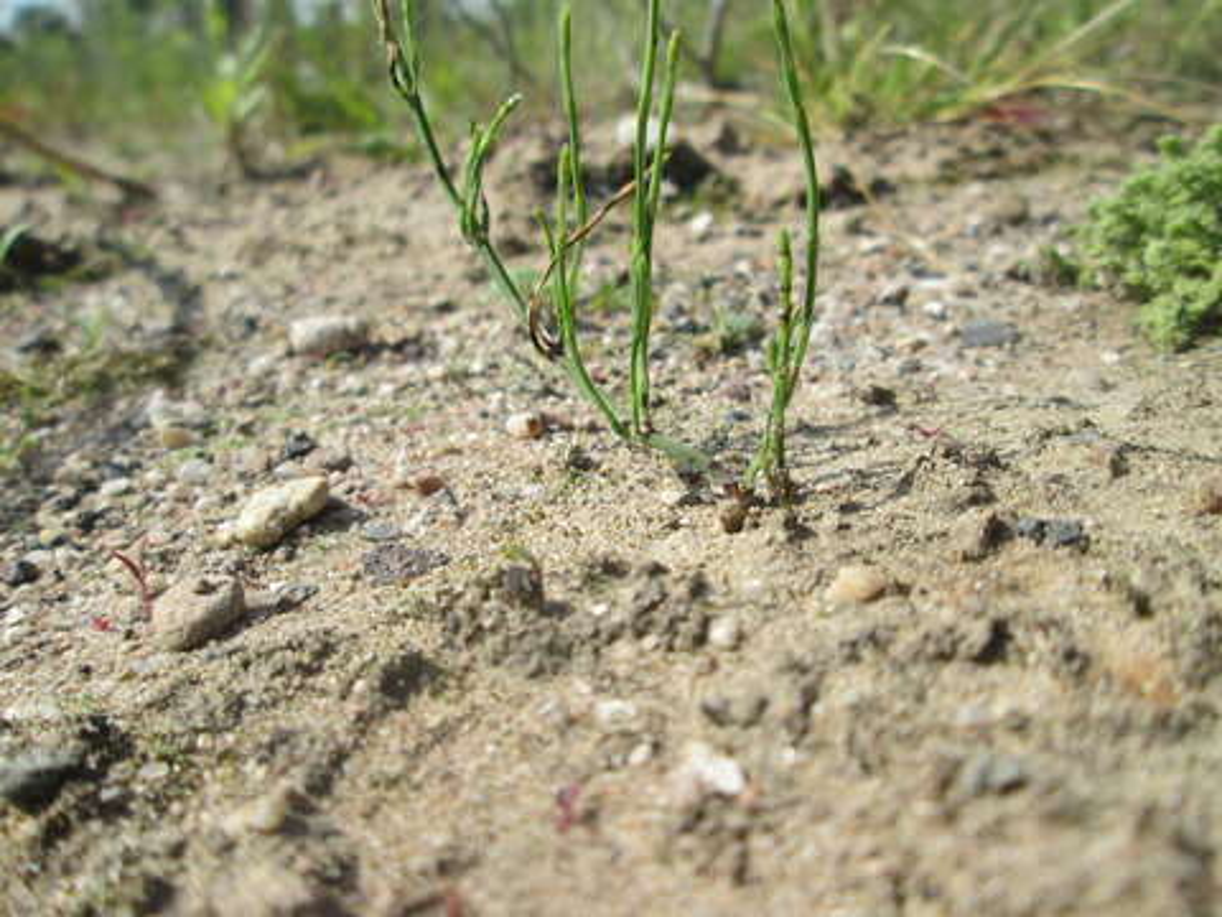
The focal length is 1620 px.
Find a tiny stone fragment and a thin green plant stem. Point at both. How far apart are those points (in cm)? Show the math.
Tiny stone fragment: pixel (281, 510), depth ≈ 18.9 cm
Thin green plant stem: pixel (568, 299), depth ≈ 17.6 cm
Difference in the image plane ≈ 4.1 cm
Depth difference = 18.9 - 17.6 = 1.3 cm
Straight-line distance = √(difference in the image plane² + depth difference²) = √(4.1² + 1.3²) = 4.3 cm
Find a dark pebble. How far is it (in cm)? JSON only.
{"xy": [400, 564], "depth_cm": 18.2}
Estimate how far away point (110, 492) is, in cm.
20.7
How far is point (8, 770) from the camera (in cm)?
15.6
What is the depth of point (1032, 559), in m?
0.164
